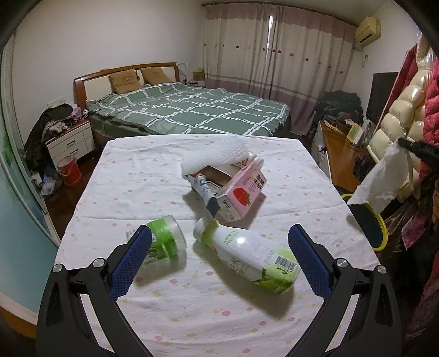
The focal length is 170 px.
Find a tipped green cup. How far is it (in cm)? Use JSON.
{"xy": [165, 239], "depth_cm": 19.0}
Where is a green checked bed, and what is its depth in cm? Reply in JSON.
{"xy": [192, 110], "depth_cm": 136.0}
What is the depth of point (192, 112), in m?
1.32
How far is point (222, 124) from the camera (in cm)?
109.6
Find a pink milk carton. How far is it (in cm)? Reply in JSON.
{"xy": [241, 195], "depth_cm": 26.5}
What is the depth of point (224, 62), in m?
2.65
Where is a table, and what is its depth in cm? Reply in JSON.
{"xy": [132, 179], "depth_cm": 33.7}
